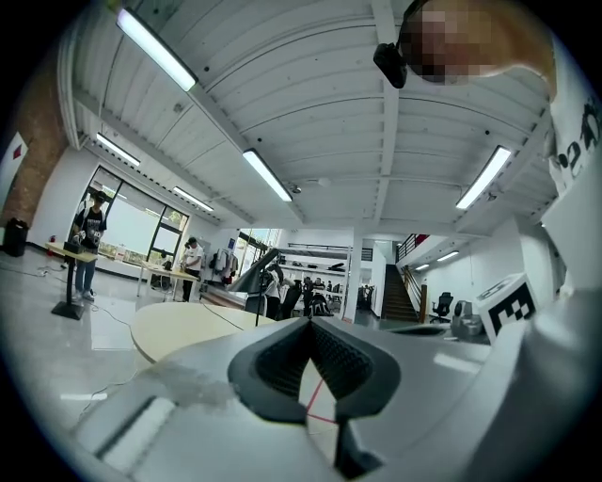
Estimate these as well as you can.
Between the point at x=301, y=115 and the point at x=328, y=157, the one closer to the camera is the point at x=301, y=115.
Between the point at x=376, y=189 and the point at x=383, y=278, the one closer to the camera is the point at x=376, y=189.
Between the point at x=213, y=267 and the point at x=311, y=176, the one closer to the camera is the point at x=311, y=176.
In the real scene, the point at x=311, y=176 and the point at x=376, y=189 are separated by 105 centimeters, point to point.
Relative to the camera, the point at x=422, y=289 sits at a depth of 337 centimeters.
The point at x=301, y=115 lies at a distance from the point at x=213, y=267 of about 475 centimeters.
